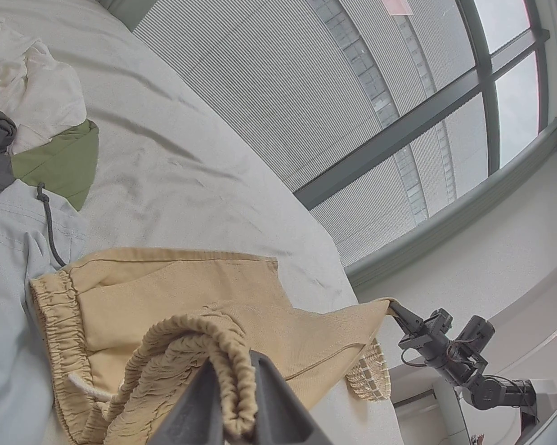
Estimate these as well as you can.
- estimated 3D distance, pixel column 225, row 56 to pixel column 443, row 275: 2175 millimeters.
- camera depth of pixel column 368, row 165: 1411 millimeters.
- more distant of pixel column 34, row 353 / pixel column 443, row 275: Pixel column 443, row 275.
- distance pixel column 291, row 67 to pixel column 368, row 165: 721 millimeters.
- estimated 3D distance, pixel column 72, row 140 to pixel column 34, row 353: 229 millimeters.
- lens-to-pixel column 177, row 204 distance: 364 millimeters.
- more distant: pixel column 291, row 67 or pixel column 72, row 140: Pixel column 291, row 67.
